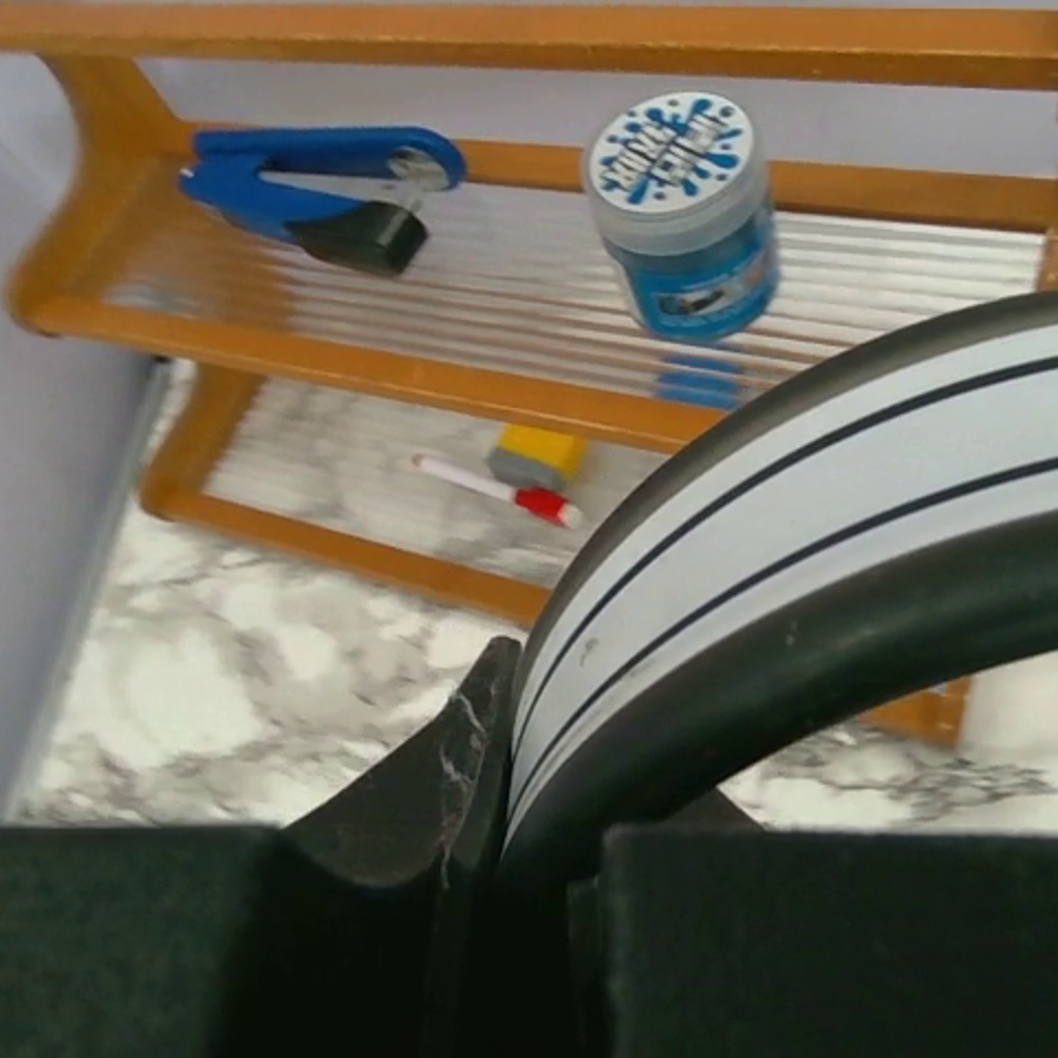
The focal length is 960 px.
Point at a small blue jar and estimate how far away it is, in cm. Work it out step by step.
Pixel: (673, 175)
Edge pixels: (649, 100), (727, 334)
Apparent size = √((727 - 649)² + (334 - 100)²) = 247 px
True size ≈ 8.9 cm
Depth = focal length × true size / apparent size = 960 × 8.9 / 247 = 34.6 cm
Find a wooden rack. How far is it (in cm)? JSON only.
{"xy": [142, 276], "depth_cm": 51.3}
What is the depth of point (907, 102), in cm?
52.9
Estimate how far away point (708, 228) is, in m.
0.326
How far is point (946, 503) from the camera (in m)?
0.070
